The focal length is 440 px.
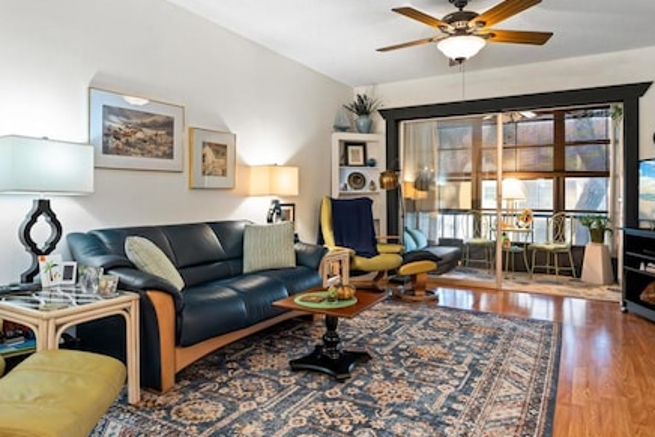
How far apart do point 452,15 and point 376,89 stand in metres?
2.98

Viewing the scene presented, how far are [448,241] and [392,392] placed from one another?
3.68 m

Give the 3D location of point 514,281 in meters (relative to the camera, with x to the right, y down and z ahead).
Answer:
(2.52, 0.84, 5.83)

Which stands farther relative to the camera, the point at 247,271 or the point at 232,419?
the point at 247,271

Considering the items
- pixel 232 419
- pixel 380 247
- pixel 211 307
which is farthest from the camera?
pixel 380 247

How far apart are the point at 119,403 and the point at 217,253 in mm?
1440

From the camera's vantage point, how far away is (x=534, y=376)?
275 cm

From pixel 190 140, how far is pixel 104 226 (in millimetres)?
1035

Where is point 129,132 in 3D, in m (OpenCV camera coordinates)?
(-1.48, -0.65, 3.33)

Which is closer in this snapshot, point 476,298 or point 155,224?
point 155,224

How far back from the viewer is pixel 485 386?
103 inches

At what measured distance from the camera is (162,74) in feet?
11.6

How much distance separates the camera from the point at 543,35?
3042 mm

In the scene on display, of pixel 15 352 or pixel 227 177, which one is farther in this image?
pixel 227 177

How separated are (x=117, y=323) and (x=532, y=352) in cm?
276

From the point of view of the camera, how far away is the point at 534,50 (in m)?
4.44

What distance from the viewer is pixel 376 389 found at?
2579 millimetres

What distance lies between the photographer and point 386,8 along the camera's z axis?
11.4ft

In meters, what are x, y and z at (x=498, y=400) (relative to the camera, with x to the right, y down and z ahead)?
(0.94, 0.99, 2.44)

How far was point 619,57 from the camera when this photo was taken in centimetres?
447

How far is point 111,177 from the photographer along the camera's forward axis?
324cm

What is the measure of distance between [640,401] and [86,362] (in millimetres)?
2773

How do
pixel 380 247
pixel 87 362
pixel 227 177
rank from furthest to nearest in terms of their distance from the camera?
pixel 380 247 > pixel 227 177 > pixel 87 362
